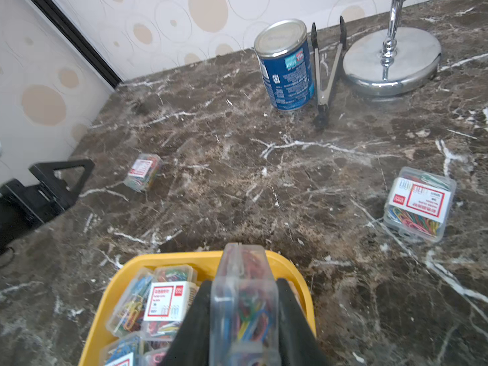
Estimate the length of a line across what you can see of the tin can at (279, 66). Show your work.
Actual span: about 7.9 cm
Opposite edges: (261, 69), (310, 62)
Span in the image = sqrt((310 - 261)^2 + (69 - 62)^2) = 49 px
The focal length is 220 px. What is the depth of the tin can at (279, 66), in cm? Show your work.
Distance = focal length * actual span / span in the image = 220 * 7.9 / 49 = 35.5 cm
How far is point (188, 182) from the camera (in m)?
0.409
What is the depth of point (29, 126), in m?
0.597
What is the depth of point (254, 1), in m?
0.543
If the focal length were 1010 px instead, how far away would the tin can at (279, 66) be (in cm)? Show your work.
Distance = focal length * actual span / span in the image = 1010 * 7.9 / 49 = 162.8 cm
